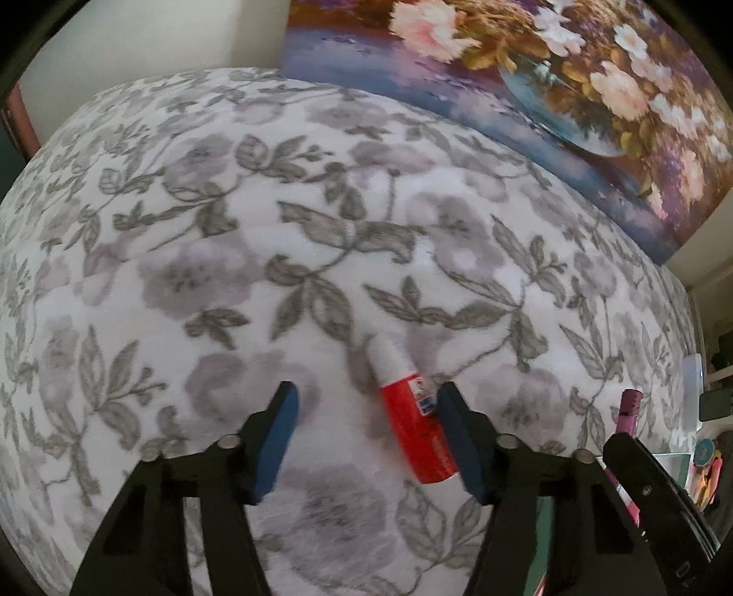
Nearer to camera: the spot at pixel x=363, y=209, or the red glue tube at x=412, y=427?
Pretty sure it's the red glue tube at x=412, y=427.
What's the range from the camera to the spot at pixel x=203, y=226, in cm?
Depth: 15.0cm.
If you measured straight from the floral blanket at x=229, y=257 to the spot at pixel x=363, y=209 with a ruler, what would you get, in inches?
About 3.4in, straight-line.
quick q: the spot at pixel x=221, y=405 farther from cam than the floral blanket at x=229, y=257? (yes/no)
no
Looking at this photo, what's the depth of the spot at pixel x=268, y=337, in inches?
5.4in.
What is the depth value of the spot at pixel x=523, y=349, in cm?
Approximately 15.6cm.
